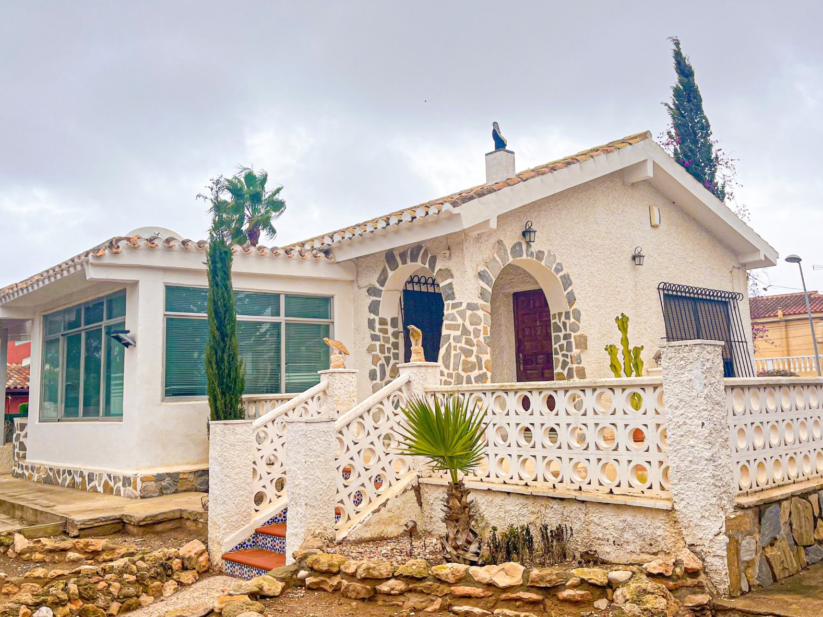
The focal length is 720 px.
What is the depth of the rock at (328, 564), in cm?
584.8
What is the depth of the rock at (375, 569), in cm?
553.1
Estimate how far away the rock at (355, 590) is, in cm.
542.6
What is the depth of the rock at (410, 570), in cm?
544.1
